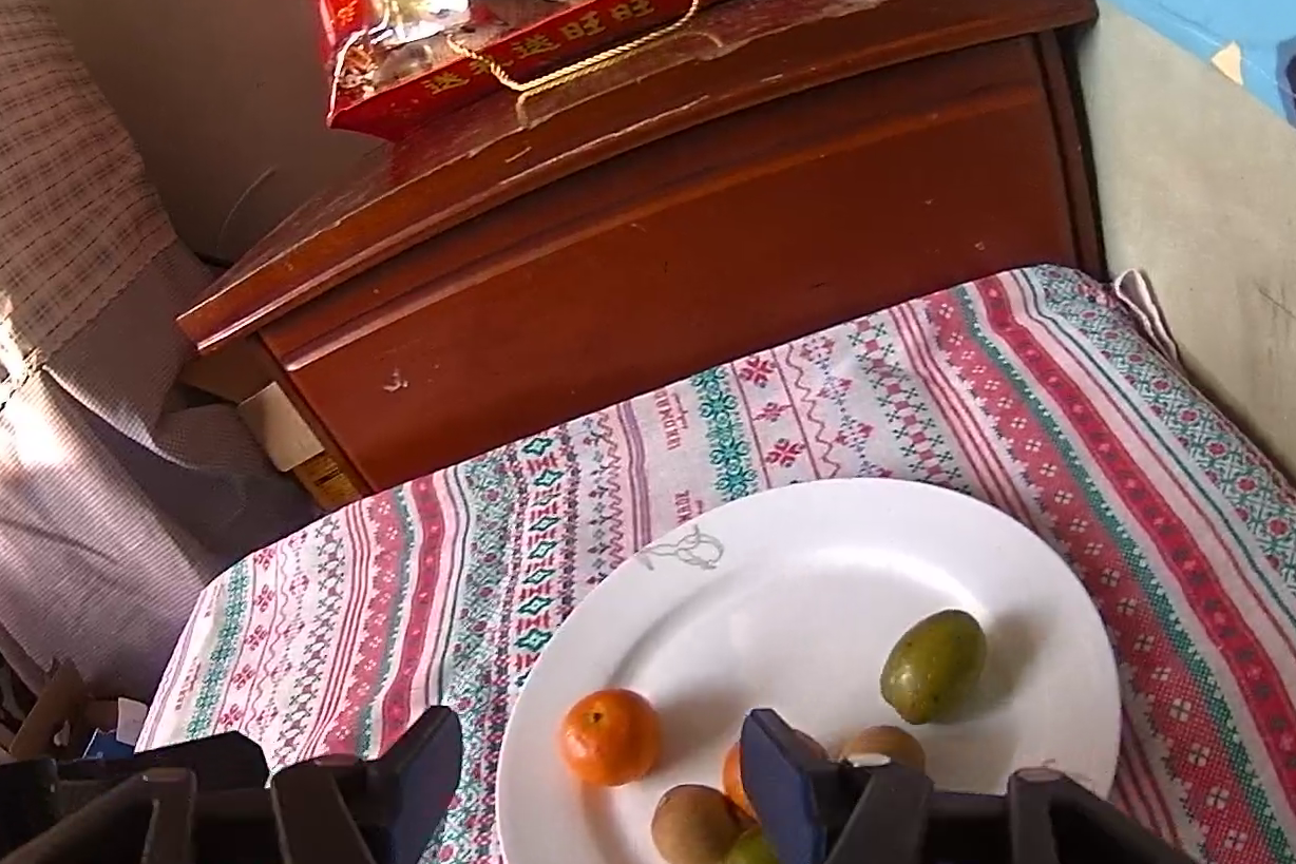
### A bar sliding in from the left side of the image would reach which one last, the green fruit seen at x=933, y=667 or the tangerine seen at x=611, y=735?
The green fruit.

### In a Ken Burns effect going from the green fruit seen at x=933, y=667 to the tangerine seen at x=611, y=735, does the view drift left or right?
Left.

